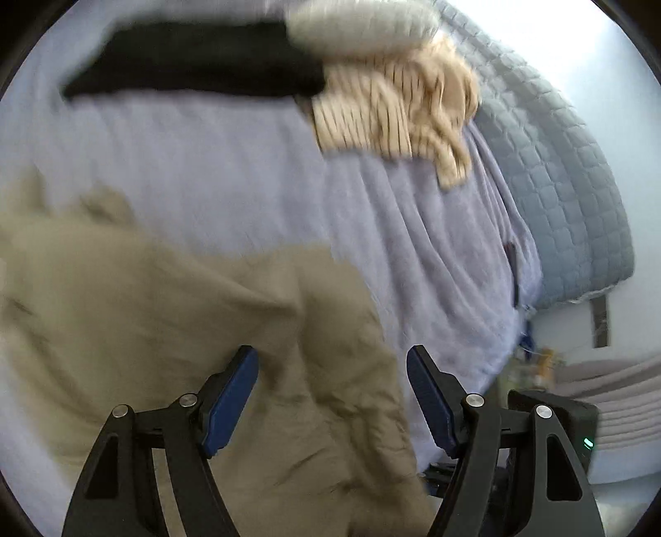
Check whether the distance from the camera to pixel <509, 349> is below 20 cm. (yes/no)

no

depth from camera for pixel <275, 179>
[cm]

28.5

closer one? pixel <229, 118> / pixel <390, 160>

pixel <229, 118>

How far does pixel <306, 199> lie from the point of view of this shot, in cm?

30.2

